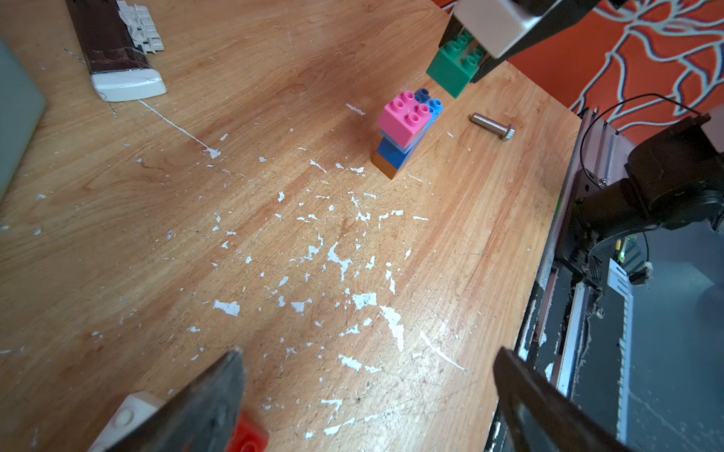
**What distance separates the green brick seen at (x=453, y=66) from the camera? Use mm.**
158 millimetres.

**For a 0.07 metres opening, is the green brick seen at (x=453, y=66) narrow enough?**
Yes.

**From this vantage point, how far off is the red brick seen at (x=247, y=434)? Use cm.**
15.5 centimetres.

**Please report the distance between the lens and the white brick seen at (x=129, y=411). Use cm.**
14.5 centimetres.

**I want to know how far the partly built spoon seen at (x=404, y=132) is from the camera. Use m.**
0.217 metres.

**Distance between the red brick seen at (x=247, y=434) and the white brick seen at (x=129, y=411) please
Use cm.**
6.7 centimetres.

